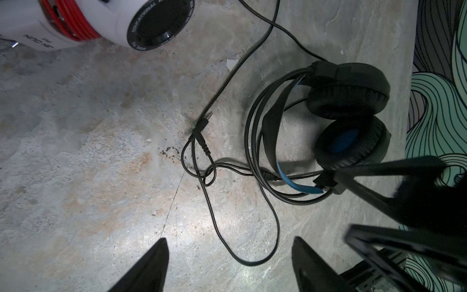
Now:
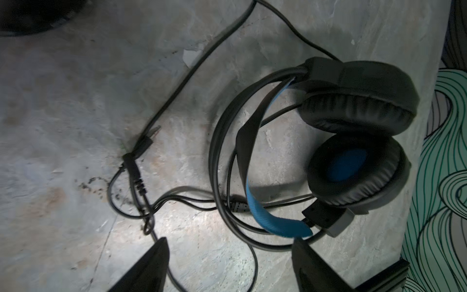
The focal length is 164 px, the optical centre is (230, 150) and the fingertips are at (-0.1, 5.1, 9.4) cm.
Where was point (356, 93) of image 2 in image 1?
[347, 83]
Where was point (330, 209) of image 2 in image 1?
[334, 174]
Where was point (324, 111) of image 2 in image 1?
[326, 98]
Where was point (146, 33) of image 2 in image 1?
[204, 48]
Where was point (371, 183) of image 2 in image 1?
[363, 148]
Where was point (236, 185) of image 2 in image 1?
[262, 160]
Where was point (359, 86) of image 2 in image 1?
[349, 78]
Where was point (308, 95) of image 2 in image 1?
[313, 89]
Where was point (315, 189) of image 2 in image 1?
[322, 161]
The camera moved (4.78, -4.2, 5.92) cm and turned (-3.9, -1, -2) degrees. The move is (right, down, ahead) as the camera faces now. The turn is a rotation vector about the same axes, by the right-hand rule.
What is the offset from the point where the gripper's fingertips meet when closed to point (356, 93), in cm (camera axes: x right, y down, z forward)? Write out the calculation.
In image 1: (347, 83)
Lens distortion: small, but non-square pixels can throw off triangulation
Depth ≈ 14.3 cm
Right of the camera ≈ 11.1 cm
Down from the camera ≈ -4.6 cm
From the fingertips = (right, down, depth) - fingertips = (11.1, -4.6, 14.3) - (-0.1, 5.1, 9.4) = (11.2, -9.7, 4.9) cm
Is that point where the fingertips would close? no
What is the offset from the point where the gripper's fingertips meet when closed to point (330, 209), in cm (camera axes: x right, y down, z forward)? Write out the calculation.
In image 1: (334, 174)
Lens distortion: small
Corrected for the turn = (334, 174) rotated by (3.9, 1, 2) degrees = (336, 167)
Shift in y = 167 - 209 = -42 px
Pixels from centre = 167 - 150 = 17 px
Depth = (focal length * move down - pixels from centre * move ahead) / shift = (164 * (-4.2) - 17 * 5.92) / (-42) = (-688.8 - 100.64) / (-42) = -789.44 / (-42) = 18.8 cm
Right of the camera ≈ 11.5 cm
Down from the camera ≈ 6.4 cm
From the fingertips = (right, down, depth) - fingertips = (11.5, 6.4, 18.8) - (-0.1, 5.1, 9.4) = (11.6, 1.3, 9.4) cm
Is that point where the fingertips would close? no
